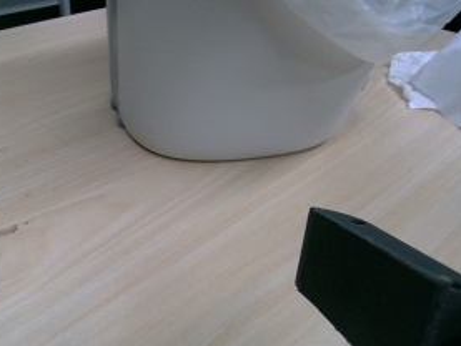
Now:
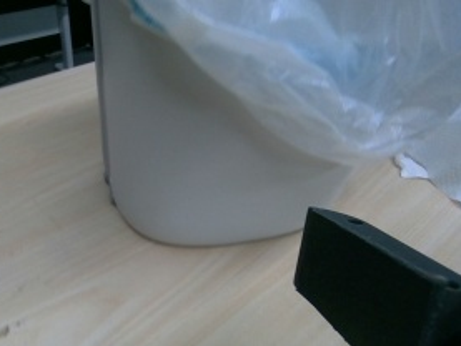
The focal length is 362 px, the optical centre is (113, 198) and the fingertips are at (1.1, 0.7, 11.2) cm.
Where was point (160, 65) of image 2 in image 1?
out of view
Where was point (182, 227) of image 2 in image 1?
[190, 142]
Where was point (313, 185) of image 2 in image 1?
[326, 93]
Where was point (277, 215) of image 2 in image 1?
[287, 129]
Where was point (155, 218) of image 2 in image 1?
[163, 134]
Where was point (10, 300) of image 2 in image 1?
[18, 203]
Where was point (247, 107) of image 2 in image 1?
out of view
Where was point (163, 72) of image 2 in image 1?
out of view
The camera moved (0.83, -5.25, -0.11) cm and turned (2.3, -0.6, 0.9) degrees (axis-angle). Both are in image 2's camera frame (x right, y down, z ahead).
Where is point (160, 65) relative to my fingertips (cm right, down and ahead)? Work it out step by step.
In image 1: out of view, so can't triangulate
Depth ~ 17.6 cm
Right of the camera = (x - centre x) * depth / focal length = (160 - 113) * 17.6 / 362 = 2.3 cm
Down from the camera = (y - centre y) * depth / focal length = (65 - 198) * 17.6 / 362 = -6.5 cm
From the fingertips = (right, down, depth) - fingertips = (2.3, -6.5, 17.6) - (1.1, 0.7, 11.2) = (1.2, -7.2, 6.4) cm
Is that point where the fingertips would close? no
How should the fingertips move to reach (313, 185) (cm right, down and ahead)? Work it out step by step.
In image 1: (326, 93)
Lens distortion: small
Corrected for the turn = (326, 93) rotated by (-2.3, 0.6, -0.9) degrees = (327, 105)
Parallax in y = 105 - 185 = -80 px
Pixels from centre = 105 - 198 = -93 px
Depth = (focal length * move down - pixels from centre * move ahead) / parallax = (362 * (-5.25) - (-93) * (-0.11)) / (-80) = (-1900.5 - 10.23) / (-80) = -1910.73 / (-80) = 23.9 cm
Right of the camera ~ 13.4 cm
Down from the camera ~ -0.9 cm
From the fingertips = (right, down, depth) - fingertips = (13.4, -0.9, 23.9) - (1.1, 0.7, 11.2) = (12.3, -1.6, 12.7) cm
Is that point where the fingertips would close? no
